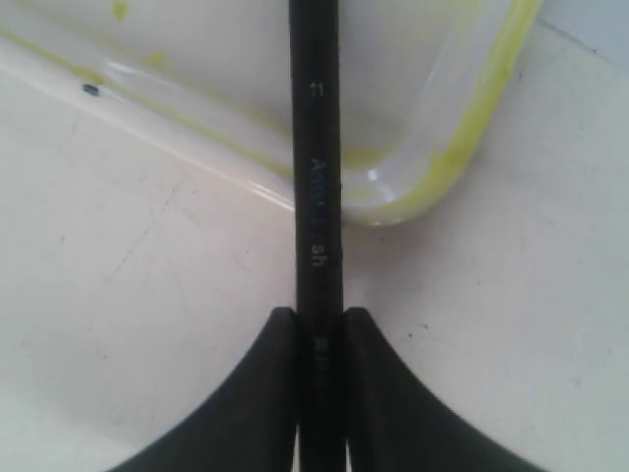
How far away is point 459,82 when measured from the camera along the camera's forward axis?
138 mm

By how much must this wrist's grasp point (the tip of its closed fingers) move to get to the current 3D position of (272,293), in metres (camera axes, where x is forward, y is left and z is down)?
(0.013, 0.013, -0.010)

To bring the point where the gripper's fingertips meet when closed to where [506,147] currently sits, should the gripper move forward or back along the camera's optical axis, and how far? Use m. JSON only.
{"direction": "forward", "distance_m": 0.020}

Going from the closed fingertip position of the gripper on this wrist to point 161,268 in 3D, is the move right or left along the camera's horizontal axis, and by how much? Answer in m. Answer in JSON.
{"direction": "left", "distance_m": 0.043}

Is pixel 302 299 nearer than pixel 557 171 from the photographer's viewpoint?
Yes

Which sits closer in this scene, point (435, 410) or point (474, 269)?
point (435, 410)

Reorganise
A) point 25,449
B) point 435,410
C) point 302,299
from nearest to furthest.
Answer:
1. point 435,410
2. point 302,299
3. point 25,449

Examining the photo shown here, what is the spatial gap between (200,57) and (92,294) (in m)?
0.07

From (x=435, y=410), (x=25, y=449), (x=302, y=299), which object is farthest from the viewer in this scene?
(x=25, y=449)

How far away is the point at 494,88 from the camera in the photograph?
0.445 ft

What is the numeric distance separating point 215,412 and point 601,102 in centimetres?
13.5

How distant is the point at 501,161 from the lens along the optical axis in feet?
0.46

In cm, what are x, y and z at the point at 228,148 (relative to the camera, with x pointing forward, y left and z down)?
(13.1, 2.3, -1.8)

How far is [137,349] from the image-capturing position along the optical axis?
0.13 metres

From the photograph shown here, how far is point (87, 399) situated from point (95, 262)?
0.118ft

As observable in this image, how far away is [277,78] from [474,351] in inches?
3.68

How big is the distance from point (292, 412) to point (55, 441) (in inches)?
2.77

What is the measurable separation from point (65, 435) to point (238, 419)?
8.1 cm

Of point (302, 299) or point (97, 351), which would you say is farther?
point (97, 351)

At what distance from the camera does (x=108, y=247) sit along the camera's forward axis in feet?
0.43

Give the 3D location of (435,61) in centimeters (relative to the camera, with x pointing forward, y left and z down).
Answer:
(13.9, -3.5, -4.4)

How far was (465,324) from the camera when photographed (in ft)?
0.44

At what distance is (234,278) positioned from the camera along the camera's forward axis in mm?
133

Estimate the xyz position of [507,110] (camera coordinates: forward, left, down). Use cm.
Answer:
(14.1, -5.6, -3.0)

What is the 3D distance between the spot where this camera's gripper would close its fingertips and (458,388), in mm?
42

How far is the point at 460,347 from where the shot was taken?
13.3 centimetres

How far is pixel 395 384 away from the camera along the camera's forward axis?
0.08 m
